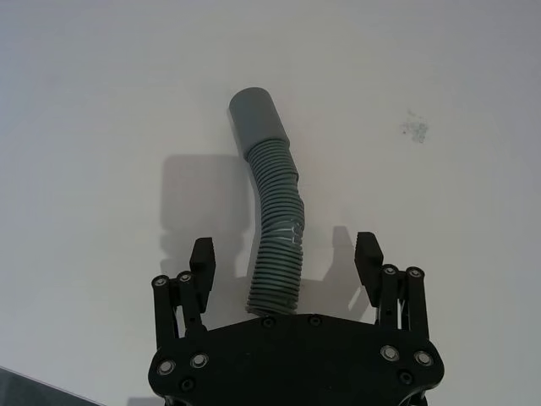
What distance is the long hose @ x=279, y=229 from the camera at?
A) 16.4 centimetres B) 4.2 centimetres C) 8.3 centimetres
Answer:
A
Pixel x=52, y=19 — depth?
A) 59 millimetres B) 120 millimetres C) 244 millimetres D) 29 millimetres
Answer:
C
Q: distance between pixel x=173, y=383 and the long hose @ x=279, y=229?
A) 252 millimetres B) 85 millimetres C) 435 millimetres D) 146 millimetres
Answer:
B
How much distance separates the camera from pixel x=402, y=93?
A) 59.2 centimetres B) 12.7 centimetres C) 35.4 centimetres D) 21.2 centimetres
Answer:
D
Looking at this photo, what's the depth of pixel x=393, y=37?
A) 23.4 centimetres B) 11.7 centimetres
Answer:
A
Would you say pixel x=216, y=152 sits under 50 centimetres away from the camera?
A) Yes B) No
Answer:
A
